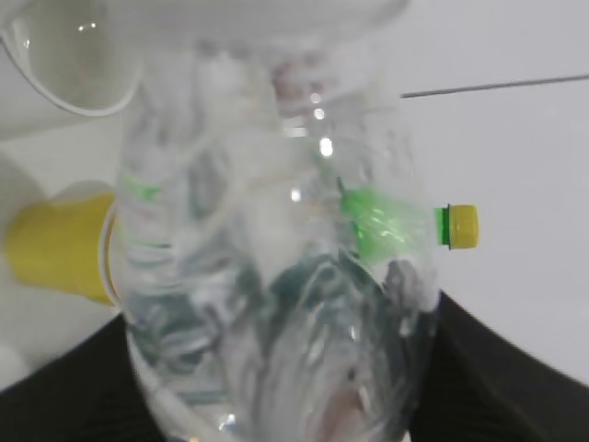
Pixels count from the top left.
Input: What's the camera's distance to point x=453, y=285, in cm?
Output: About 39.4 cm.
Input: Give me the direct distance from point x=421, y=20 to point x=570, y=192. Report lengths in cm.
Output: About 21.4 cm.
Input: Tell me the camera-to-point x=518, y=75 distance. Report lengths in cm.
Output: About 40.8 cm.
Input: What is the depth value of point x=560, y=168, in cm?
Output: About 37.8 cm.
